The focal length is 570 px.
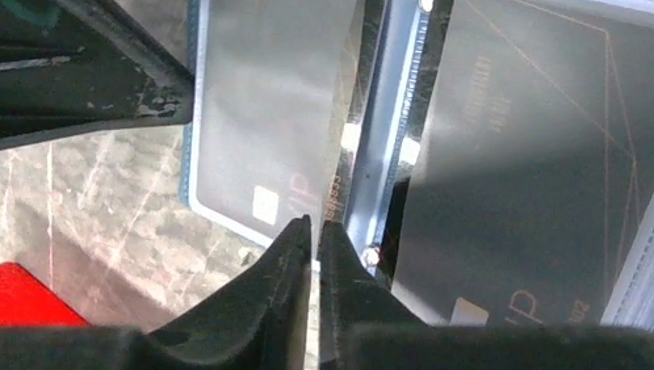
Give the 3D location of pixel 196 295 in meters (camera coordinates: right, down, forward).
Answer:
(-0.051, 0.043, 0.225)

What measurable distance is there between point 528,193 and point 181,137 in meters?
0.128

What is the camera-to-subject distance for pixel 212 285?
217mm

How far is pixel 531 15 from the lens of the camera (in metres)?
0.110

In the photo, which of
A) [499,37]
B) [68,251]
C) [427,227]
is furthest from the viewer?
[68,251]

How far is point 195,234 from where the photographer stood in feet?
0.702

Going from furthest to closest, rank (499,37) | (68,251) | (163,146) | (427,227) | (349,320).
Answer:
(68,251) > (163,146) > (427,227) > (499,37) > (349,320)

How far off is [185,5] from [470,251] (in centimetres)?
12.0

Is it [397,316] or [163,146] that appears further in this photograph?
[163,146]

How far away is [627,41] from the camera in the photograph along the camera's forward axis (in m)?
0.101

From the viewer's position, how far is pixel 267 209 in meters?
0.174

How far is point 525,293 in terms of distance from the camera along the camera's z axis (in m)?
0.126

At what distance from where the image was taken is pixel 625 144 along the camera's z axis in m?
0.106

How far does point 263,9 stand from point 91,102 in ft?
0.190

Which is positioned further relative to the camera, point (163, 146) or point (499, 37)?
point (163, 146)

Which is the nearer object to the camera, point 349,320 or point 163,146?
point 349,320

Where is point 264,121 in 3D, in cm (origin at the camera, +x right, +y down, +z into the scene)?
(-1.8, -1.8, 16.4)

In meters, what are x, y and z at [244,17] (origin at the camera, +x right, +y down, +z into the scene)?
(-0.023, -0.046, 0.156)

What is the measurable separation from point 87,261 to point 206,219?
89 millimetres

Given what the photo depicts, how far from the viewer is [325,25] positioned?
0.143 m

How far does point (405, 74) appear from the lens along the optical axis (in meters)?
0.137

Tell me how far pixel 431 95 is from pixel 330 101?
0.104 feet
